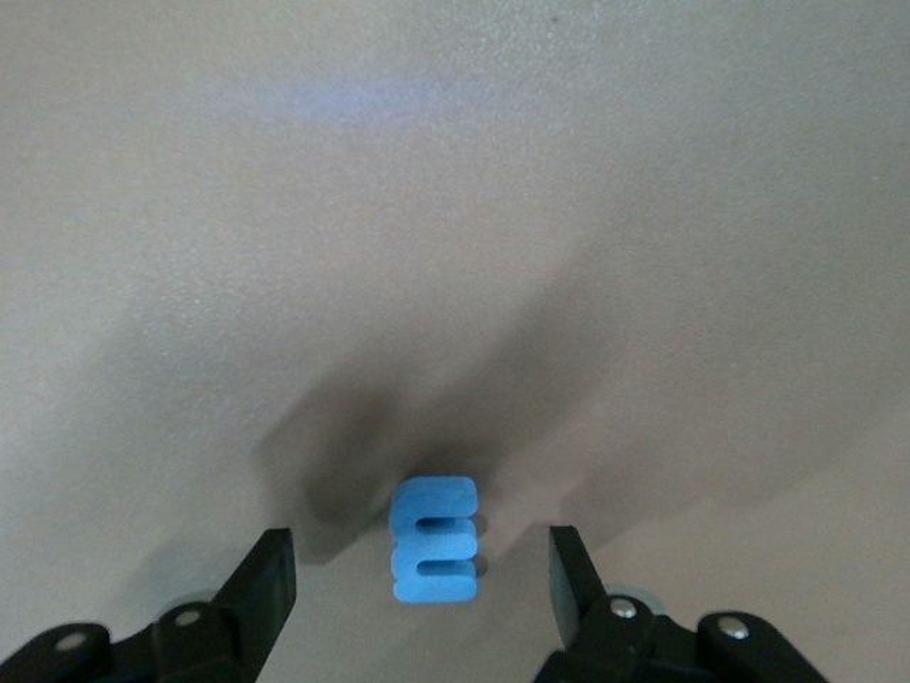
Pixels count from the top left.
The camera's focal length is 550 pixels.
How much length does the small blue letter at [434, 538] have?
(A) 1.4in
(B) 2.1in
A
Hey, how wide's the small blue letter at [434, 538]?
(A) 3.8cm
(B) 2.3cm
B
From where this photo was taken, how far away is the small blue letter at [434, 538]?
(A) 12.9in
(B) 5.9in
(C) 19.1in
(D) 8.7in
B
